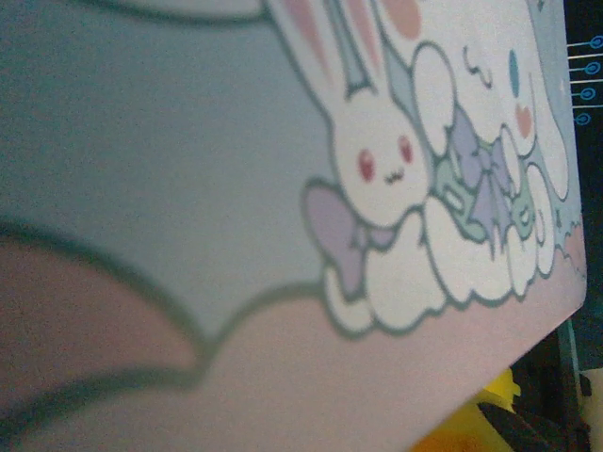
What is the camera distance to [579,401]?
12.8 centimetres

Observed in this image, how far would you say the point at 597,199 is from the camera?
0.533 m

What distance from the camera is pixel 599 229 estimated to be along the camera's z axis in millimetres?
532
